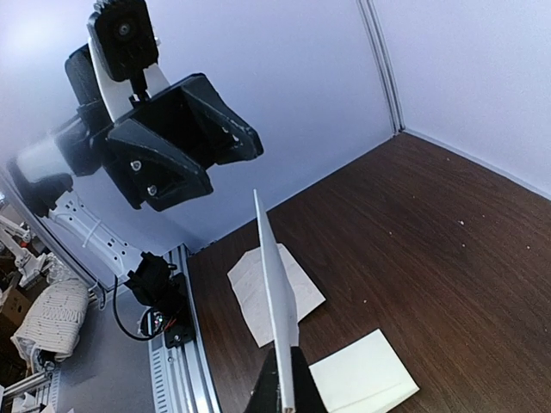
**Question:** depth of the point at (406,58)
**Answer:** 64.2 cm.

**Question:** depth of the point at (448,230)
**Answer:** 47.3 cm.

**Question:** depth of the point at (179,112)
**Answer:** 18.9 cm.

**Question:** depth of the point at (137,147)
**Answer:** 14.9 cm.

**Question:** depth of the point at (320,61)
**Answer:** 67.4 cm.

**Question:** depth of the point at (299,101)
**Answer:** 70.4 cm.

